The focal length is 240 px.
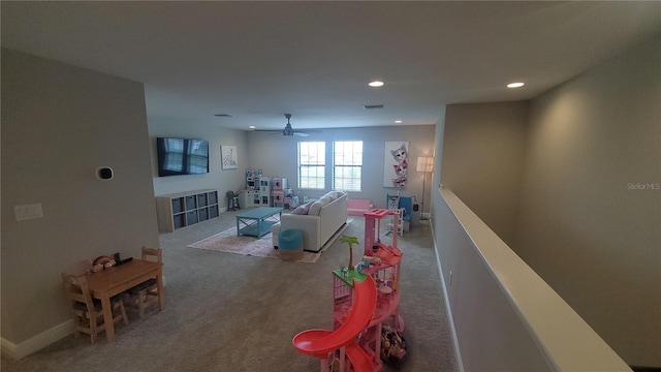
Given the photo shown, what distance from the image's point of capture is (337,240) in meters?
4.62

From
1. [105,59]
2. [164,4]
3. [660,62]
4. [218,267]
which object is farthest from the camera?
[218,267]

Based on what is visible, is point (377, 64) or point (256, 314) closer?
point (377, 64)

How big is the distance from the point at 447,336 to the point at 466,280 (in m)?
0.78

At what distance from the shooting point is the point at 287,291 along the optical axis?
9.46ft

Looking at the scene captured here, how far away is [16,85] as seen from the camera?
1.81m

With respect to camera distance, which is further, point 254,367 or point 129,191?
point 129,191

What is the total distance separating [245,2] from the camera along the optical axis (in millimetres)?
1188

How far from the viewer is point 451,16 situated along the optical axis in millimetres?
1298

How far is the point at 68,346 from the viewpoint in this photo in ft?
6.74

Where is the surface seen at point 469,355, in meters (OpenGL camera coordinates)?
(0.90, -1.10, -1.57)

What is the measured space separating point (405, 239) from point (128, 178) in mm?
4367

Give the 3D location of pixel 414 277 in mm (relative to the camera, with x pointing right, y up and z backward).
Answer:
(1129, -1226, -3264)

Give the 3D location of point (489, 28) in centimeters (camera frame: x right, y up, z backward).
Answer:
(93, 93, -143)

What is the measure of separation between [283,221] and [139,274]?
6.77 feet

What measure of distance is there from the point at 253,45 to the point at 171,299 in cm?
275

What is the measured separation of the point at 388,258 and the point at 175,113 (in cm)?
454

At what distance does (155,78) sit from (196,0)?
167cm

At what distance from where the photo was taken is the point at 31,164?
192cm

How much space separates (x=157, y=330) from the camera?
7.38ft

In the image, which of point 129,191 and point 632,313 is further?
point 129,191

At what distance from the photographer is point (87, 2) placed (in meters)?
1.21

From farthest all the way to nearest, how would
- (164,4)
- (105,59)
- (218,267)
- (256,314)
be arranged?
(218,267) → (256,314) → (105,59) → (164,4)
